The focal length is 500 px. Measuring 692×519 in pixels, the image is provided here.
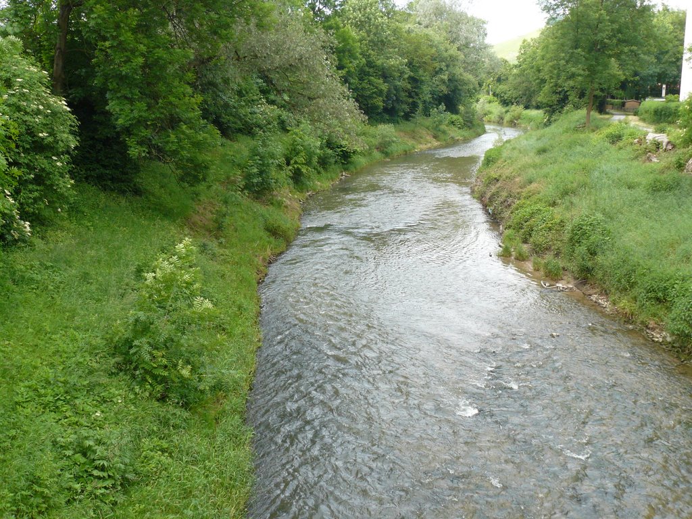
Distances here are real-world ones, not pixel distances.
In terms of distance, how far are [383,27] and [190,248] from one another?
136ft

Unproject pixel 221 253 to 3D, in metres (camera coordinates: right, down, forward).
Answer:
(-3.45, -0.16, 13.88)

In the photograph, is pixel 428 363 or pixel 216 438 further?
pixel 428 363

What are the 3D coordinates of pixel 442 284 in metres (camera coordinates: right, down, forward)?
(2.71, 0.71, 14.01)

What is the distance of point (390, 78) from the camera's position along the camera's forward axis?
45156 mm

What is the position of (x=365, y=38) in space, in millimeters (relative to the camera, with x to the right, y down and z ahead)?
(1729, -19134, 43469)

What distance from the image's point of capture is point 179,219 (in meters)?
14.3

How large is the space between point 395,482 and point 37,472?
426 cm

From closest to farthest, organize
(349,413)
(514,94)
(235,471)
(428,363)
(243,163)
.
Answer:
(235,471)
(349,413)
(428,363)
(243,163)
(514,94)

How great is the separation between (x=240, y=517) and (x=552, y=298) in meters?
9.93

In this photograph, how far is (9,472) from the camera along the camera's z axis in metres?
4.98

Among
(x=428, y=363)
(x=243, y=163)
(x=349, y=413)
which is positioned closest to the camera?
(x=349, y=413)

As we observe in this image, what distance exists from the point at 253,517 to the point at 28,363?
139 inches

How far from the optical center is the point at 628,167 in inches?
714

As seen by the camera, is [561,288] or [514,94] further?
[514,94]

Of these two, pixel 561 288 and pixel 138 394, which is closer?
pixel 138 394

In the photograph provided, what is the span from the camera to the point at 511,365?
9.73 metres

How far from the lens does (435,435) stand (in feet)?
25.4

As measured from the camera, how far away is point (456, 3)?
6456cm

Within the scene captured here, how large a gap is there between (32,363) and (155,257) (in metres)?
4.51

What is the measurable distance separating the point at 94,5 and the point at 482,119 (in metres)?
73.8

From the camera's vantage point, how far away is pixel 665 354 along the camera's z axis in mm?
10227

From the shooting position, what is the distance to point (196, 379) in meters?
7.76
